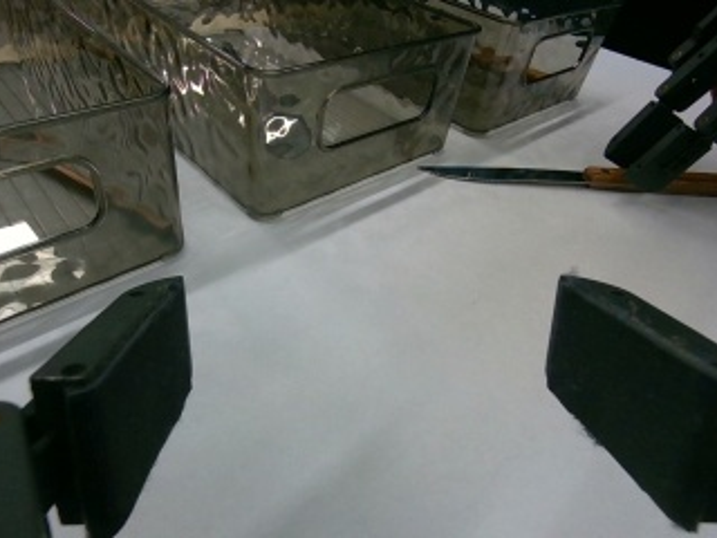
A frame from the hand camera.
Work out whether the knife located at (529, 175) or the surface at (680, 453) is the more distant one. -> knife located at (529, 175)
Quick sanity check: the surface at (151, 160) more than 300 millimeters out from the camera? -> Nope
Which sits closer to the camera, the surface at (359, 57) or the surface at (585, 155), in this frame? -> surface at (359, 57)
Could you estimate how far the surface at (572, 34) is from the camera? (in millimeters) -> 354
how about the surface at (500, 234), is it farther than 610 millimeters from the camera -> Nope
